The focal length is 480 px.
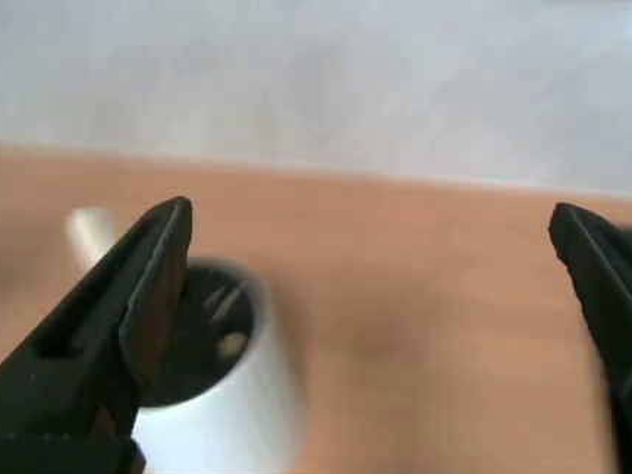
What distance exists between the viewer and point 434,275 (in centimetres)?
65.1

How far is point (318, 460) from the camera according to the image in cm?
47.6

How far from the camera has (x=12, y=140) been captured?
1.00 metres

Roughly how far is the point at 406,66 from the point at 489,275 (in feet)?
0.99

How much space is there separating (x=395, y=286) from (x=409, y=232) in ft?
0.38

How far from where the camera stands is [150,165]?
94.5 centimetres

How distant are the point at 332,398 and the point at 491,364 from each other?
0.596 ft

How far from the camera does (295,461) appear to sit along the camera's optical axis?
0.48 m

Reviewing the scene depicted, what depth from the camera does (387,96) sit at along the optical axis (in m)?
0.68

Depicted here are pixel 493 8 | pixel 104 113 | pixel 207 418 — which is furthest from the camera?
pixel 104 113

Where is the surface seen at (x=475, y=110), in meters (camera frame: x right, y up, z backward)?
(0.223, 0.177, -0.655)

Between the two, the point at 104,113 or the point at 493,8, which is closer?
the point at 493,8

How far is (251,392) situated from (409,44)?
47.0 centimetres

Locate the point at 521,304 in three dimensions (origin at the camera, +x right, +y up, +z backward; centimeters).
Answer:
(25.7, -8.4, -58.9)

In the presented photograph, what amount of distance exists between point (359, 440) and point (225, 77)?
1.812ft

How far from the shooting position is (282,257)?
72.8 centimetres

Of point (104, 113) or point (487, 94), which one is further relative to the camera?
point (104, 113)

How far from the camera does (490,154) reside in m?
0.70

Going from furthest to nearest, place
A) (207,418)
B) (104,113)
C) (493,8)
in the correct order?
1. (104,113)
2. (493,8)
3. (207,418)

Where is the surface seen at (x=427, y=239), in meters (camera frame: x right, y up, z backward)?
(0.166, -0.004, -0.708)

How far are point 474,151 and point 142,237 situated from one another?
0.66 meters

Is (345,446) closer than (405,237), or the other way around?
(345,446)

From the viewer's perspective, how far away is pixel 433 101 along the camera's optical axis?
664 mm
